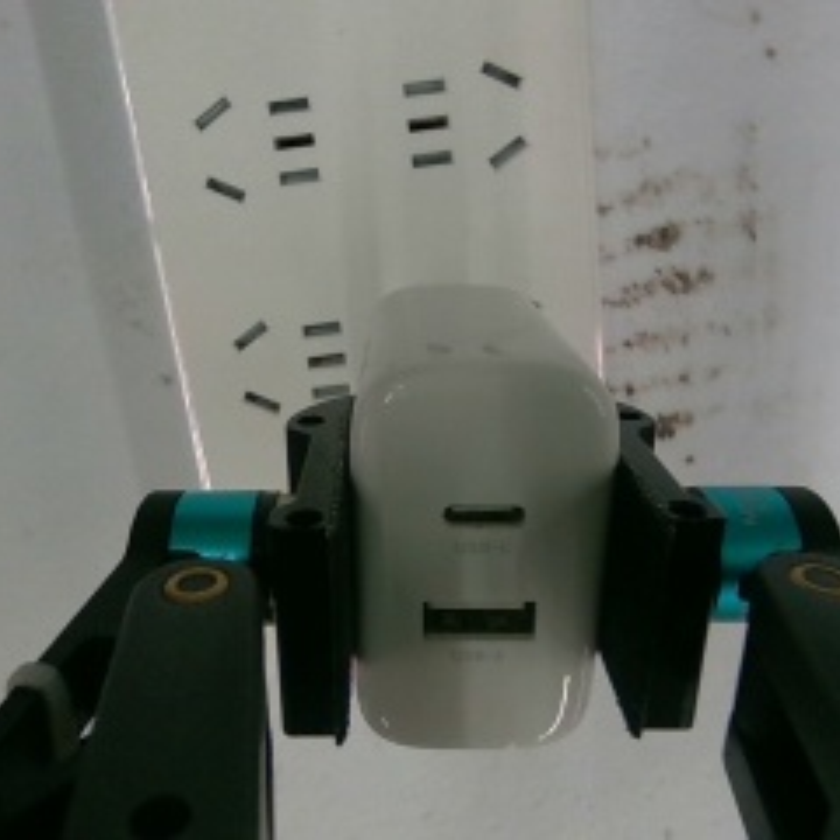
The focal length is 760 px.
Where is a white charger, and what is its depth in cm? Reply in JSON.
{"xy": [484, 411], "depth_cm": 8.3}
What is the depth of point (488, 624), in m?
0.09
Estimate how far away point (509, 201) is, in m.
0.15
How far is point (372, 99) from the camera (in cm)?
14.1
